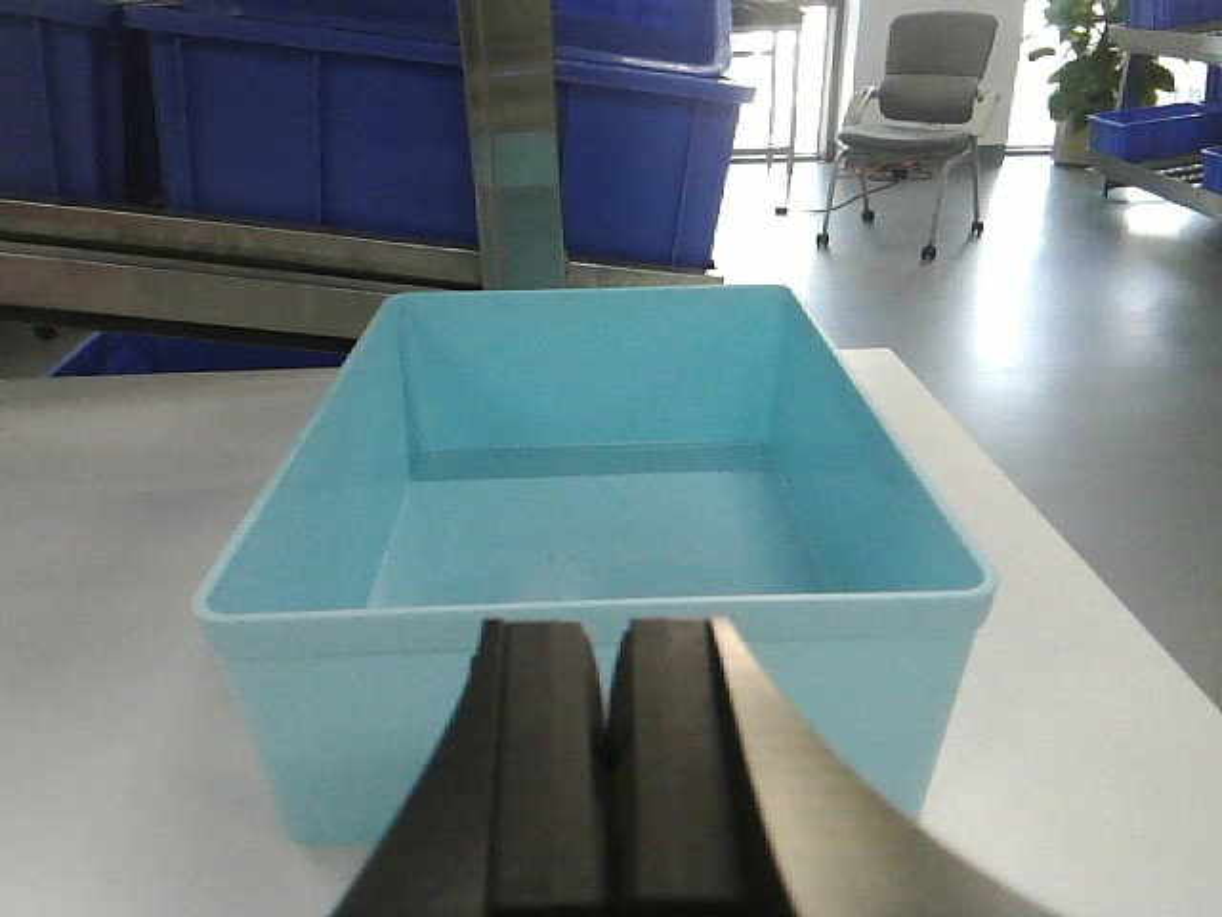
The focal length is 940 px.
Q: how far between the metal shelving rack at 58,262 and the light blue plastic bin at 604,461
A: 45.6 cm
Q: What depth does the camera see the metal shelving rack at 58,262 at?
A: 71.3 cm
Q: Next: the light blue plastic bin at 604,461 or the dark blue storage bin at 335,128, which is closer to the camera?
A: the light blue plastic bin
